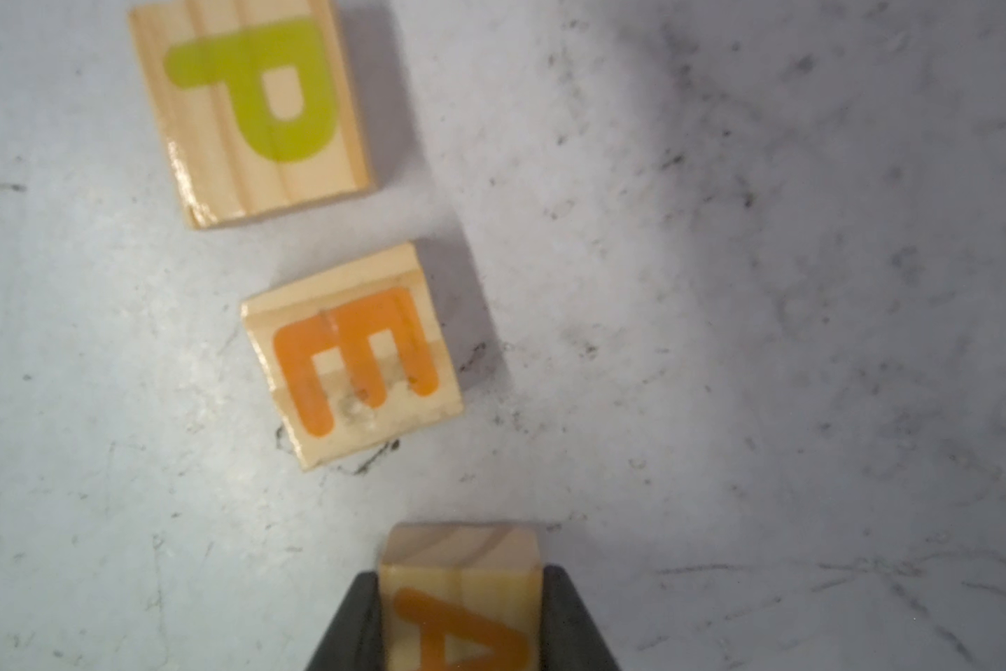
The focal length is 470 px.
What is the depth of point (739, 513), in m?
0.102
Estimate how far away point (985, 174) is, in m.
0.092
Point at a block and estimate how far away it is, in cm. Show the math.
Location: (240, 50)
Endpoints: (157, 121), (349, 75)
Apparent size = √((349 − 157)² + (121 − 75)²) = 197 px
Physical size ≈ 2.9 cm
Depth = focal length × physical size / apparent size = 470 × 2.9 / 197 = 6.9 cm
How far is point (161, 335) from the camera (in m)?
0.090
